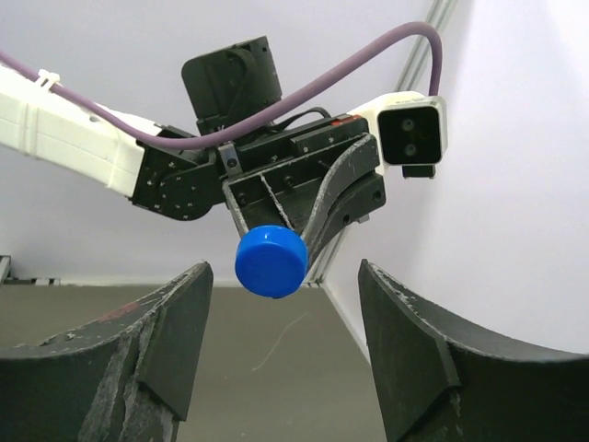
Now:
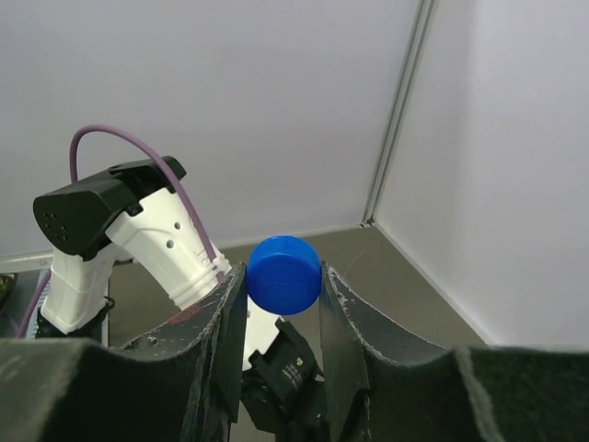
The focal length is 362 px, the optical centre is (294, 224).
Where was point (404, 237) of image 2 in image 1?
[350, 305]
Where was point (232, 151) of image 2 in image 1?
hidden
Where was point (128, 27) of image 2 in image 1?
[84, 19]
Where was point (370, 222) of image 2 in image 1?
[318, 282]
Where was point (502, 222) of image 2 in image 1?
[453, 311]
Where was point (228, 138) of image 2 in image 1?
hidden
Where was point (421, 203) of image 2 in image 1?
hidden
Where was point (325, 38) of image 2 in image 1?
[302, 84]
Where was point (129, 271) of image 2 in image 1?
[22, 294]
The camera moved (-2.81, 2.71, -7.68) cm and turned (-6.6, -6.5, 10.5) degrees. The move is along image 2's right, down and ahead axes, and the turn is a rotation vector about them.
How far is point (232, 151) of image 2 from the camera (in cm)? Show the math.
Match in image 1: hidden, so can't triangulate
Depth: about 83.8 cm
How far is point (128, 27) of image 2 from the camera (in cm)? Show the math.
Match in image 1: (84, 19)
Lens distortion: small
Corrected for the turn = (84, 19) rotated by (6.6, 6.5, -10.5) degrees = (87, 15)
Shift in x = 87 - 128 = -41 px
Pixels from centre = 87 - 294 = -207 px
Depth = (focal length * move right - pixels from centre * move ahead) / shift = (362 * (-2.81) - (-207) * (-7.68)) / (-41) = (-1017.22 - 1589.76) / (-41) = -2606.98 / (-41) = 63.6 cm
